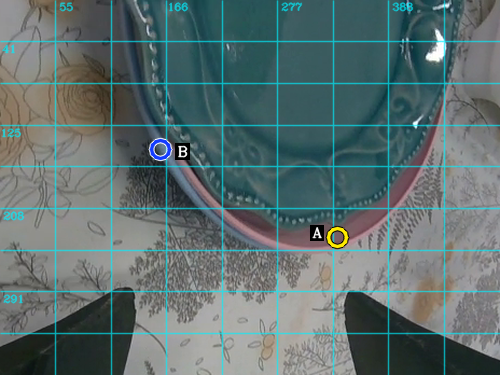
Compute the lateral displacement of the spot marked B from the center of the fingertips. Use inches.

That's 1.2 inches left.

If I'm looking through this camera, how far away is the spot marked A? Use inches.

I'd estimate 8.7 inches.

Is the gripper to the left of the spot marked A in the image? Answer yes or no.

yes

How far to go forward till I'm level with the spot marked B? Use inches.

1.8 inches.

